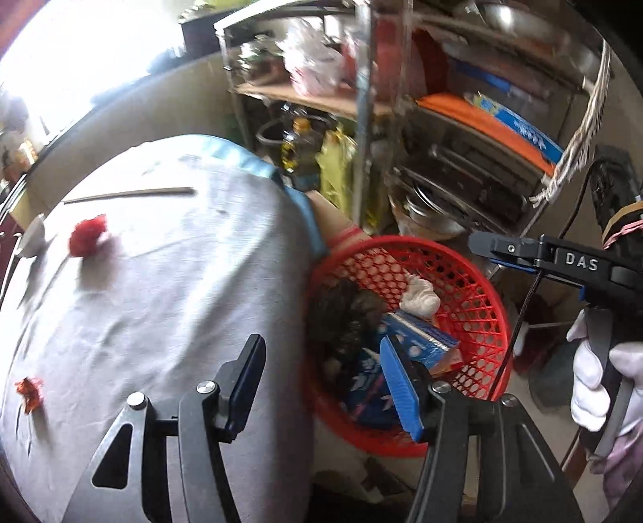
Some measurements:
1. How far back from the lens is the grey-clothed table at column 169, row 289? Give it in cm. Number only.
20.1
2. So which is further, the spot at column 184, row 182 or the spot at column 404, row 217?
spot at column 404, row 217
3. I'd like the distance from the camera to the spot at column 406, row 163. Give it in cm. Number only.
48.6
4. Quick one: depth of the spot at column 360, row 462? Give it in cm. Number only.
49.0
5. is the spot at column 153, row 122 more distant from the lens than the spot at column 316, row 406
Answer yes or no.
yes
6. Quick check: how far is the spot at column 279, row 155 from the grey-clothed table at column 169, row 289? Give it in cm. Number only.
75.5
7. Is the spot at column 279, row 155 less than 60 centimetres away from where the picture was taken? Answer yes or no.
no
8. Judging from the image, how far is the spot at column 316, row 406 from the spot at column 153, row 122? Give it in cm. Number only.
155.9
